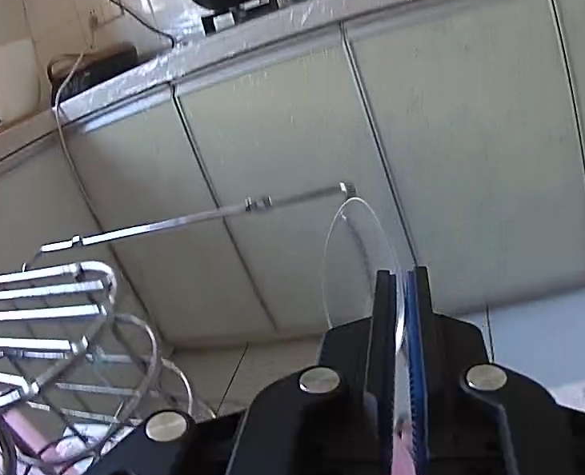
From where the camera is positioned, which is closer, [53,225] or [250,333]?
[53,225]

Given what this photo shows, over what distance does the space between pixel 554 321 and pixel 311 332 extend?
1.983 feet

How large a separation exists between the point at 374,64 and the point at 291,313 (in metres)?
0.659

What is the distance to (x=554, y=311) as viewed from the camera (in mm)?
1028

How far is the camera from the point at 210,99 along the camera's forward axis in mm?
1017

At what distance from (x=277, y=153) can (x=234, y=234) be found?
24.2 centimetres

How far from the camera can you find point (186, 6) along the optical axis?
1509 millimetres

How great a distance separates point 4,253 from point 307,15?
82.6 cm

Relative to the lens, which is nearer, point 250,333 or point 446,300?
point 446,300

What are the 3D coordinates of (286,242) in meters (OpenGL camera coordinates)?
(-0.015, -0.012, -1.146)

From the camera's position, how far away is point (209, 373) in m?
1.335

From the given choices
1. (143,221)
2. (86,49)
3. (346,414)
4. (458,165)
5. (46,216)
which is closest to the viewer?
(346,414)

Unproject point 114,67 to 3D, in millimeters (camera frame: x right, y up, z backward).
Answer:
(-554, 476, -1351)

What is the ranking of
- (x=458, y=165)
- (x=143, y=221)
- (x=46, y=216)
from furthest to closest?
(x=143, y=221) → (x=46, y=216) → (x=458, y=165)

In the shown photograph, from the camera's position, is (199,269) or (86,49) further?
(86,49)

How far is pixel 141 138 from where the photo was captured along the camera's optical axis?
43.77 inches

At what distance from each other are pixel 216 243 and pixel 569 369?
84.8 centimetres

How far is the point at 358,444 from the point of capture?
0.077m

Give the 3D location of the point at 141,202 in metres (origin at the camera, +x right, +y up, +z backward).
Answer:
(-0.383, 0.076, -1.204)

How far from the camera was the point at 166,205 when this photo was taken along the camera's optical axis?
1186 mm

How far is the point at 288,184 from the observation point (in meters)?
1.066

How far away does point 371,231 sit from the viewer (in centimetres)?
106.7
